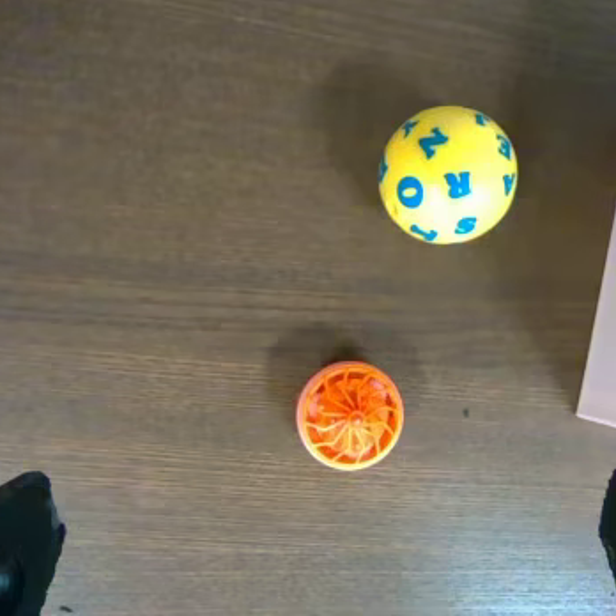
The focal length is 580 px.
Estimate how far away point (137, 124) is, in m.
0.295
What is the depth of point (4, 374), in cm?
27.8
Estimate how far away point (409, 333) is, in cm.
31.0
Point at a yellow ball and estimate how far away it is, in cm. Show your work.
Pixel: (446, 172)
Endpoints: (379, 175), (515, 175)
Apparent span = 515 - 379 = 136 px
Physical span ≈ 6.2 cm
Distance from the camera = focal length · physical span / apparent span = 580 · 6.2 / 136 = 26.4 cm
